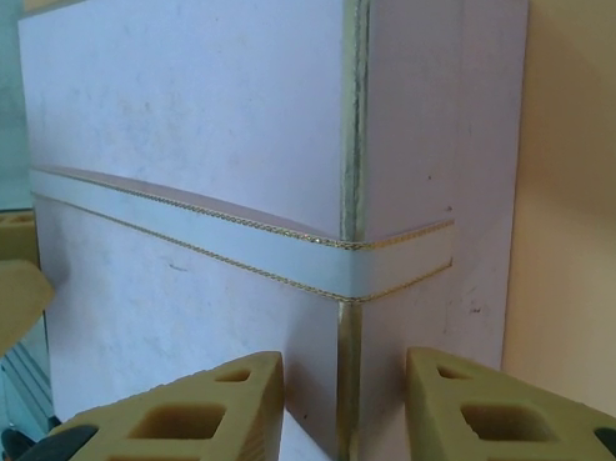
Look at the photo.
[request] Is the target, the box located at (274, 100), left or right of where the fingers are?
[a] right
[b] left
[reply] [b] left
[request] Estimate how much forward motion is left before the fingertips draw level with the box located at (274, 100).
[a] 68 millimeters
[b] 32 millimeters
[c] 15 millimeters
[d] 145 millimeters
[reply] [c] 15 millimeters
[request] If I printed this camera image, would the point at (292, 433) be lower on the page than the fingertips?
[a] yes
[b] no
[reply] [a] yes
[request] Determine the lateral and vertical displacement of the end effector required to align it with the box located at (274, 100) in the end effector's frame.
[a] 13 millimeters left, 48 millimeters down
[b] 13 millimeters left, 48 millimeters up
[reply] [b] 13 millimeters left, 48 millimeters up
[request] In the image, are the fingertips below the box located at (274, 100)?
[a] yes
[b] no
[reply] [a] yes
